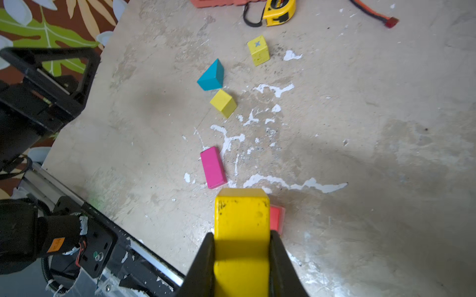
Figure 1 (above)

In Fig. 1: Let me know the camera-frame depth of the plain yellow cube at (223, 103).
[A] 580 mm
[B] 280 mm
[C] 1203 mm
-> [B] 280 mm
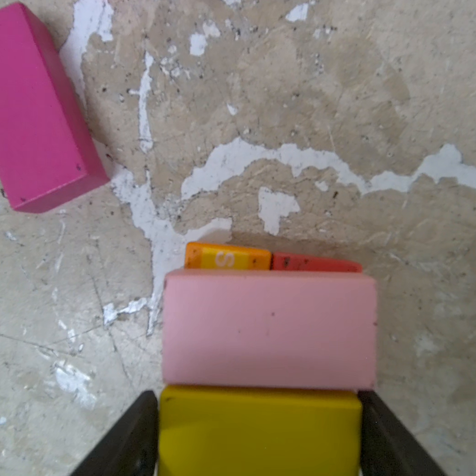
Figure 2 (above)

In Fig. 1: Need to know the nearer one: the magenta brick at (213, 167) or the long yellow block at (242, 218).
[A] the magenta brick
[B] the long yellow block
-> [B] the long yellow block
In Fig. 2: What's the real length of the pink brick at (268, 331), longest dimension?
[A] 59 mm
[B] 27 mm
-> [A] 59 mm
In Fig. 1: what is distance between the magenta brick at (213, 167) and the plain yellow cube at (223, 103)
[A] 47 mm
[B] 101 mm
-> [B] 101 mm
